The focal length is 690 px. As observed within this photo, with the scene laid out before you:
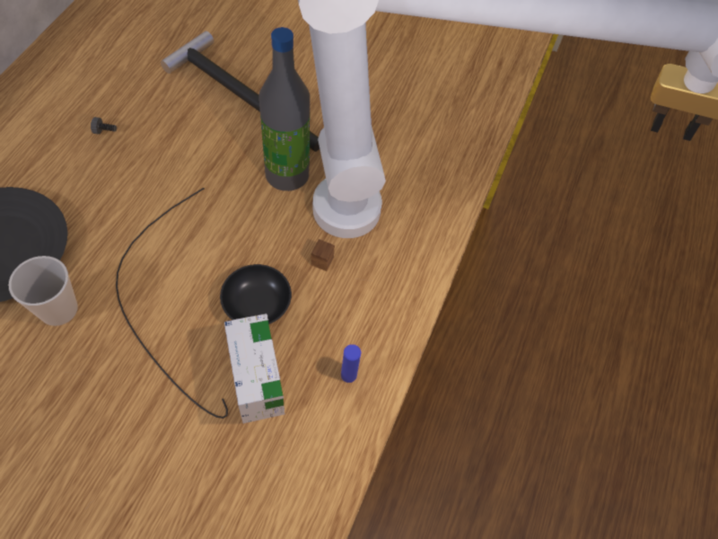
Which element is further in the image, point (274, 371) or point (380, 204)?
point (380, 204)

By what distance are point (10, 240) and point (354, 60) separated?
63.2cm

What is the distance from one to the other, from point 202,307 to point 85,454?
0.26 m

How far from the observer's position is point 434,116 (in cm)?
127.3

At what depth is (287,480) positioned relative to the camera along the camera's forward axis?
0.93 m

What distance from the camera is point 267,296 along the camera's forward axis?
3.476ft

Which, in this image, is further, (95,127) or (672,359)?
(672,359)

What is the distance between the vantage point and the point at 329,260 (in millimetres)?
1085

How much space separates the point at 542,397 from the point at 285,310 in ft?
3.40

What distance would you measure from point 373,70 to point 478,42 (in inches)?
9.13

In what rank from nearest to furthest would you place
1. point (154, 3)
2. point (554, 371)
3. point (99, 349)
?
point (99, 349)
point (154, 3)
point (554, 371)

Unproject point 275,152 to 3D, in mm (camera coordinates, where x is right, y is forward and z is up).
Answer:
(-132, 1082, 185)

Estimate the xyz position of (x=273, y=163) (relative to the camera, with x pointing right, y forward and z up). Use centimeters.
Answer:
(-13.8, 110.8, 17.2)

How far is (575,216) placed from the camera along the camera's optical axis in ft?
6.99

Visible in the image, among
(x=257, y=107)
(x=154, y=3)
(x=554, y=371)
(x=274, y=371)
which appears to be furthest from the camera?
(x=554, y=371)

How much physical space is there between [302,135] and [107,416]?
0.50 m

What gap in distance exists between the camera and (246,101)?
1.25 meters

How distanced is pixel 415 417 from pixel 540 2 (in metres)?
1.20

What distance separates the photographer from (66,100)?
4.042ft

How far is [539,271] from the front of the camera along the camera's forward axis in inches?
79.51

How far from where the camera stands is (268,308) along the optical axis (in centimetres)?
104.9

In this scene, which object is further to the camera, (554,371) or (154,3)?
(554,371)

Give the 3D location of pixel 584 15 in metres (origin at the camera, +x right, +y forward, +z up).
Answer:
(0.267, 0.811, 0.299)
